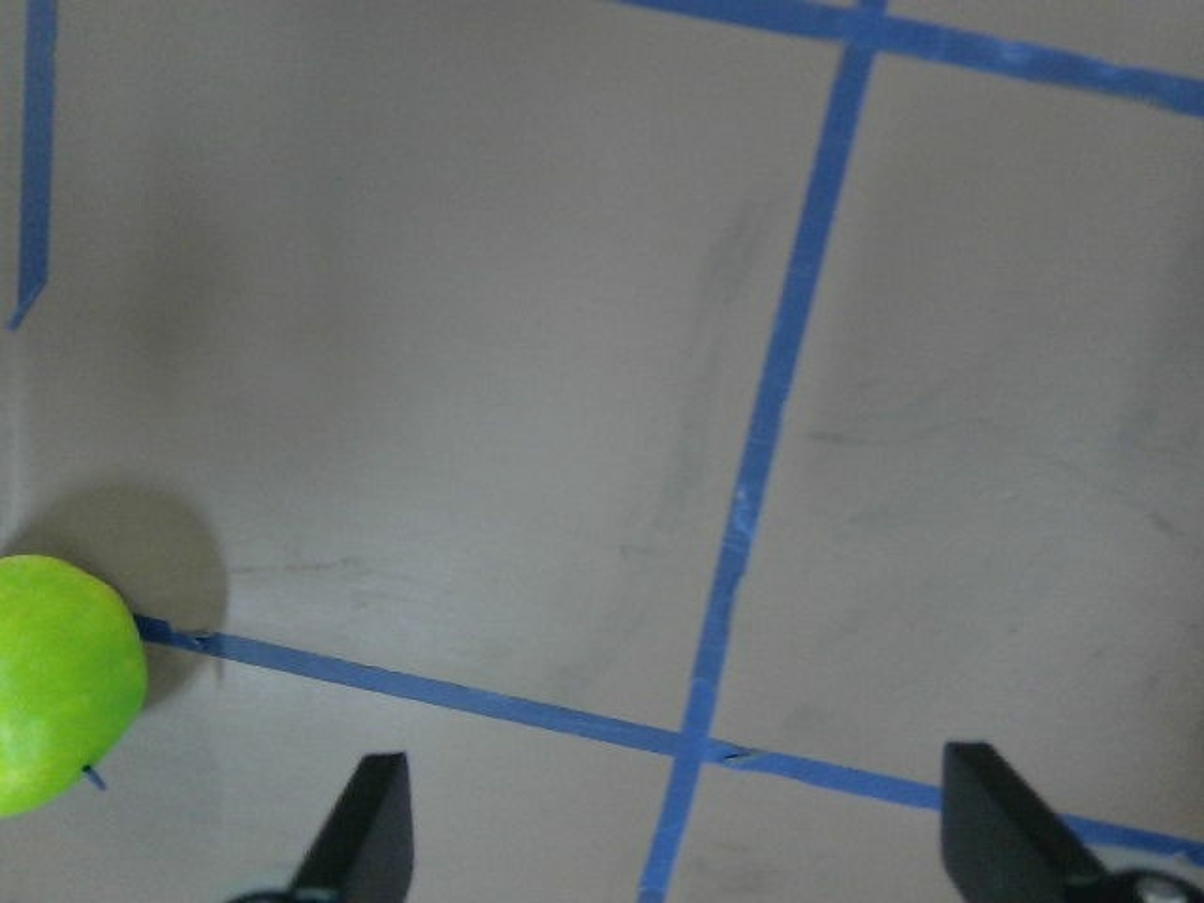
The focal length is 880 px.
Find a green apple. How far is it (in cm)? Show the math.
Position in the image: (72, 659)
Endpoints: (73, 567), (73, 785)
Size in the image = 785 - 567 = 218 px
Real size ~ 7.0 cm
Distance = focal length * real size / size in the image = 880 * 7.0 / 218 = 28.3 cm
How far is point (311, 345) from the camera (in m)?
0.282
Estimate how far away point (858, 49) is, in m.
0.249
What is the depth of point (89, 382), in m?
0.292
